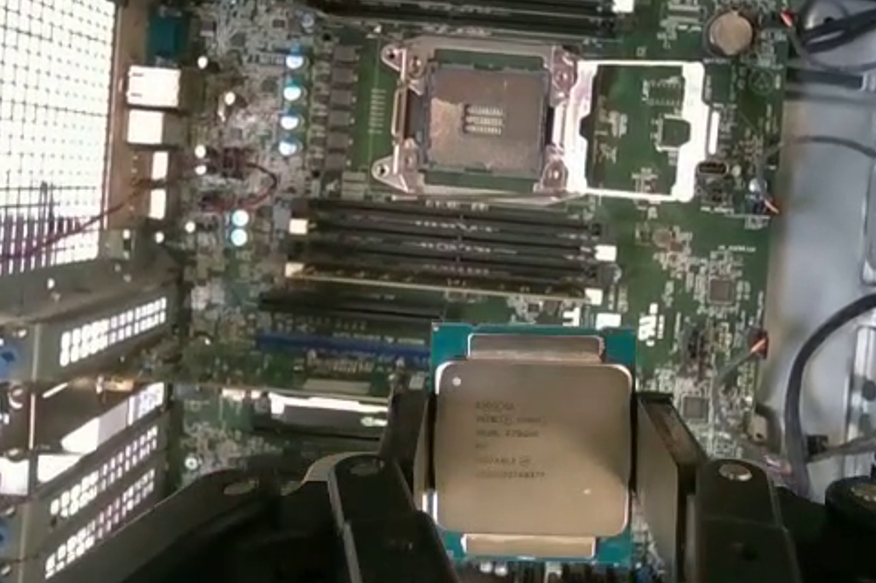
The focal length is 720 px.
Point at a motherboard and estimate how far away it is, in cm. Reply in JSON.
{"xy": [481, 126], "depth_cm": 34.7}
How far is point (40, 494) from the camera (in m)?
0.254
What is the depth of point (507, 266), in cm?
34.6
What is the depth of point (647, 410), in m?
0.147
